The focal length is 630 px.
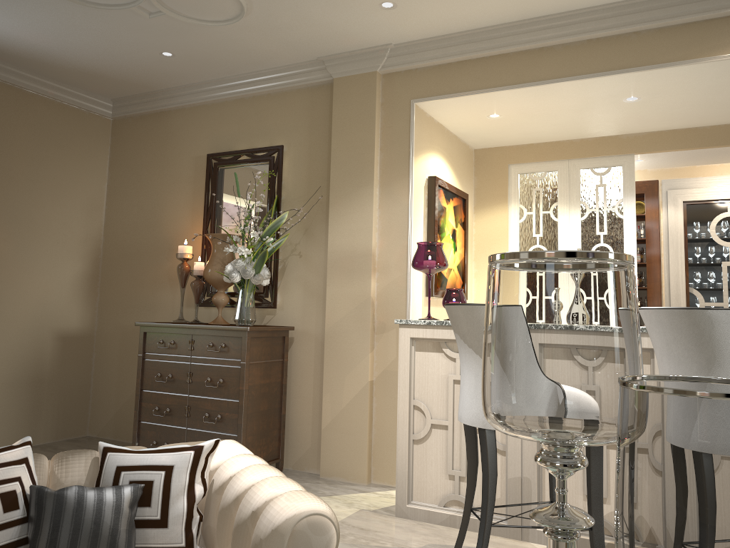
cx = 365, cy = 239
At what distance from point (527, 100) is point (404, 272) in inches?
45.1

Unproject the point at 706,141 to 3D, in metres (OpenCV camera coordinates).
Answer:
(2.05, -0.59, 3.78)

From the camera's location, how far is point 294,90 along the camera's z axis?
12.8 feet

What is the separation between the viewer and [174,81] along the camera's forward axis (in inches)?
166

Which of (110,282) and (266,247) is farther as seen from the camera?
(110,282)

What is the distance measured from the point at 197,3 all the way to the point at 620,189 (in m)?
2.73

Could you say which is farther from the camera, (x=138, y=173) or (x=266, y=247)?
(x=138, y=173)

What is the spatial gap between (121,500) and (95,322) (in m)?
3.48

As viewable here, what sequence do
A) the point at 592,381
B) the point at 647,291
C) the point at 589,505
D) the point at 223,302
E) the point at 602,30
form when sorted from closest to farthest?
the point at 592,381 → the point at 589,505 → the point at 602,30 → the point at 223,302 → the point at 647,291

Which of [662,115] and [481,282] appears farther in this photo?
[481,282]

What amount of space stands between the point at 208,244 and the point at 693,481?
3603 millimetres

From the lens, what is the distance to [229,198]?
4.04 m

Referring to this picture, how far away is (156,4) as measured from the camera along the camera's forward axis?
3070 millimetres

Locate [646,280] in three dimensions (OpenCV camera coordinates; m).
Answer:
(2.40, 0.35, 5.39)

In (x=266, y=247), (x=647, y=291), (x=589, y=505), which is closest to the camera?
(x=589, y=505)

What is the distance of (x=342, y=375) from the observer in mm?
3450

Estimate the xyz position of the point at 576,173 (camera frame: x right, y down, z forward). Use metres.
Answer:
(1.38, -0.43, 4.12)

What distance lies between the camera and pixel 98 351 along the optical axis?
4436 mm

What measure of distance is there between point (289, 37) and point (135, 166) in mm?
1690

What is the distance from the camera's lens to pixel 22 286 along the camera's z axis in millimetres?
3992

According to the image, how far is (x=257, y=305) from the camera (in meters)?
3.80

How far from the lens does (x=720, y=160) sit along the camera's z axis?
498cm

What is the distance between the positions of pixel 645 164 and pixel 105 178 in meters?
4.23
